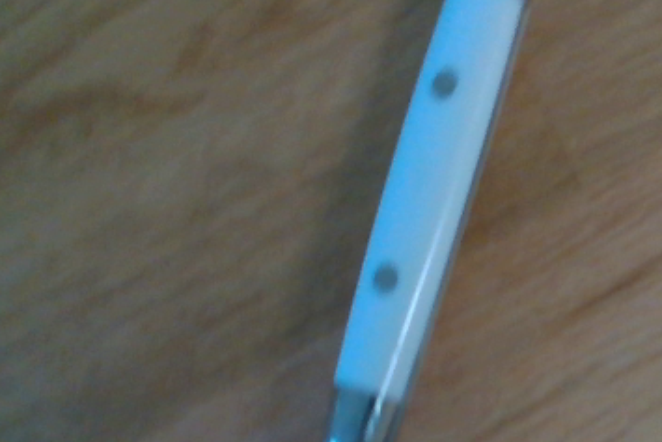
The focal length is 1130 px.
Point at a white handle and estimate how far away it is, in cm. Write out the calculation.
Location: (463, 73)
Edge pixels: (388, 174), (468, 198)
Apparent size = sqrt((468 - 388)^2 + (198 - 174)^2) = 84 px
Actual size ≈ 1.5 cm
Distance from the camera = focal length * actual size / apparent size = 1130 * 1.5 / 84 = 20.2 cm
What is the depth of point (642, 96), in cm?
21.4
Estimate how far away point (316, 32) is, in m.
0.224
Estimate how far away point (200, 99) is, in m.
0.226
